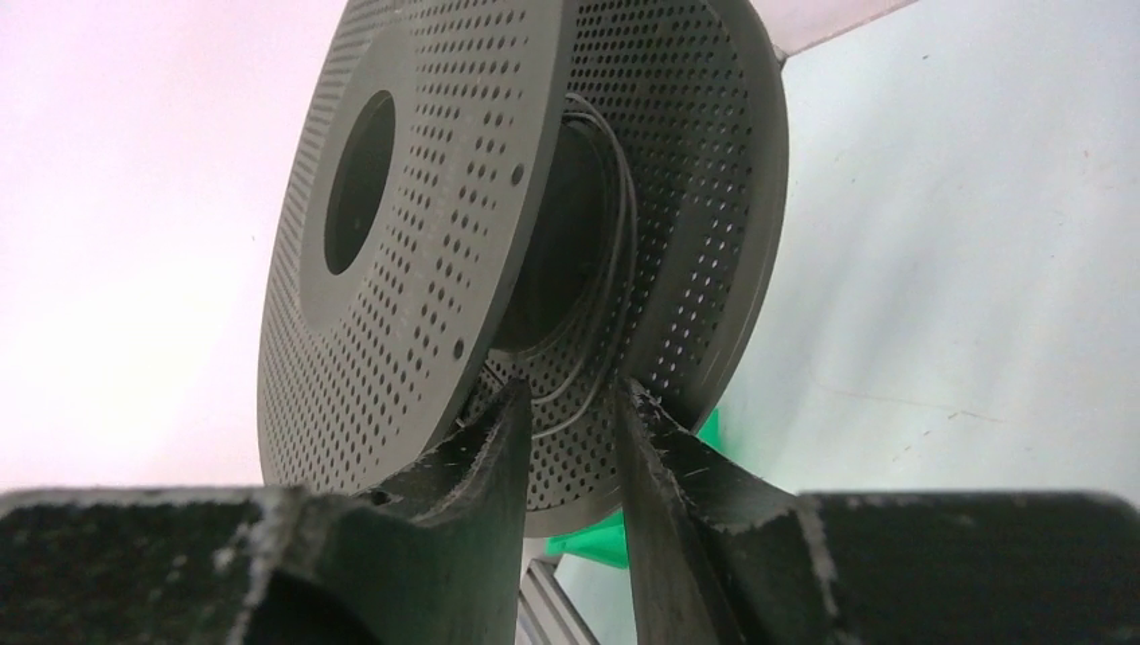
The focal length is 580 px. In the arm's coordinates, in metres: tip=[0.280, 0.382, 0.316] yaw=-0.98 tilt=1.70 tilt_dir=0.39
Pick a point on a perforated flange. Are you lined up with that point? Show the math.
Perforated flange: at (421, 164)
Where the gripper would land if lowered vertically: (572, 391)
Gap right in the picture ≈ 0.026 m, after correcting for the viewing angle (in raw pixels, the point is left of the landing spot)
Gap up in the picture ≈ 0.019 m
Picture right, in the arm's axes = (cos(yaw), sin(yaw)) = (cos(-0.98), sin(-0.98)) = (0.557, -0.830)
Picture up, in the arm's axes = (-sin(yaw), cos(yaw)) = (0.830, 0.557)
Move = gap right * picture right + gap up * picture up = 0.026 * (0.557, -0.830) + 0.019 * (0.830, 0.557) = (0.030, -0.011) m
New position = tip + move = (0.280, 0.382) + (0.030, -0.011) = (0.310, 0.371) m
Distance to move = sqrt(0.030^2 + (-0.011)^2) = 0.032 m
Lined up (within 0.02 m)? 0.032 >= 0.02, so no
